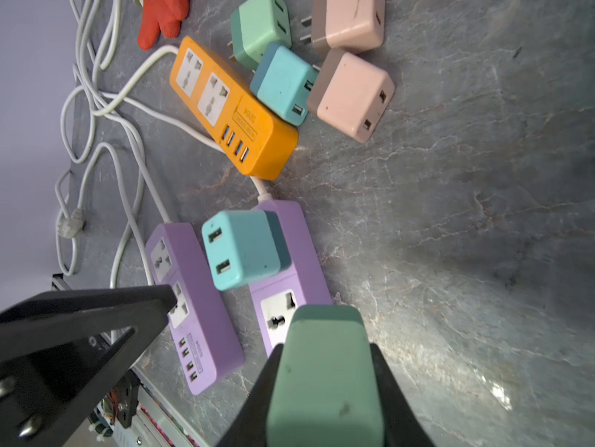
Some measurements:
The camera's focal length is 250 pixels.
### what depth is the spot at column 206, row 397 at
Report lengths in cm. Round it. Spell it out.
twenty-nine centimetres

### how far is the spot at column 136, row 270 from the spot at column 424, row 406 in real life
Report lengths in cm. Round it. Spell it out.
thirty-nine centimetres

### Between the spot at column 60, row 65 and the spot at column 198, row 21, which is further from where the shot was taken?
the spot at column 60, row 65

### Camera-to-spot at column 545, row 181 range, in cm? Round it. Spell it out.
eleven centimetres

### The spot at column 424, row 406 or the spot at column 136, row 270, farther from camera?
the spot at column 136, row 270

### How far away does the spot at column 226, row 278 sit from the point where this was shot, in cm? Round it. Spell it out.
fifteen centimetres

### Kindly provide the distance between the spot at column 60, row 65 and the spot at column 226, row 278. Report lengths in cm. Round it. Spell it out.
seventy centimetres

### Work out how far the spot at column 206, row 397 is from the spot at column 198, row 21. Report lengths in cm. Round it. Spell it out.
thirty-nine centimetres

